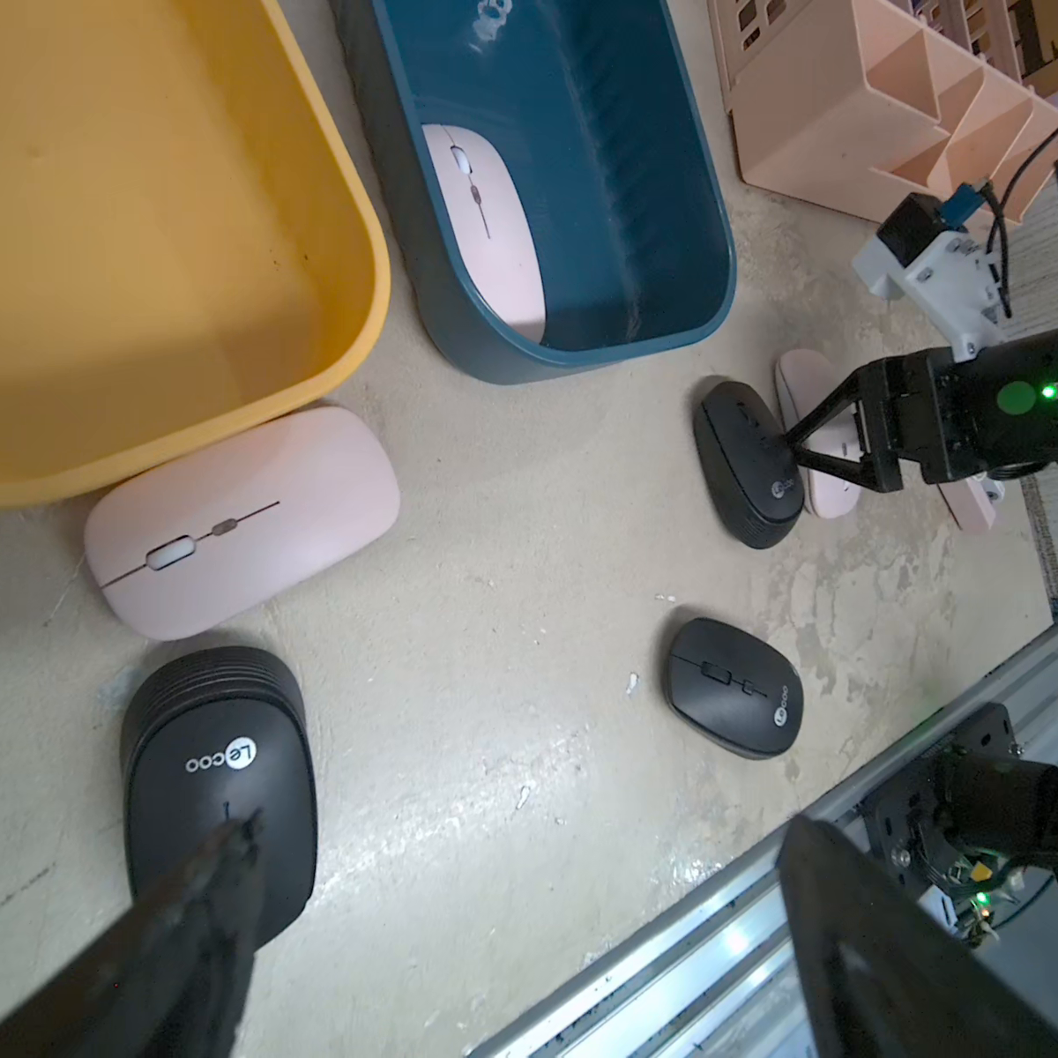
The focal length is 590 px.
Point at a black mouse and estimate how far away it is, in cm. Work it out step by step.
Position in the image: (735, 689)
Edge pixels: (707, 734), (763, 641)
Apparent size = √((763 − 707)² + (734 − 641)²) = 109 px
True size ≈ 5.8 cm
Depth = focal length × true size ÷ apparent size = 590 × 5.8 ÷ 109 = 31.4 cm
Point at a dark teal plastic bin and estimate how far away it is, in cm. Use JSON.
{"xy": [559, 78], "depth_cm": 34.3}
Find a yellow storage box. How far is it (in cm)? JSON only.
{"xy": [54, 244], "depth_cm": 21.4}
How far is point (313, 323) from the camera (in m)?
0.252
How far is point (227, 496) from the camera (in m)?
0.214
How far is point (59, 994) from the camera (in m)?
0.061
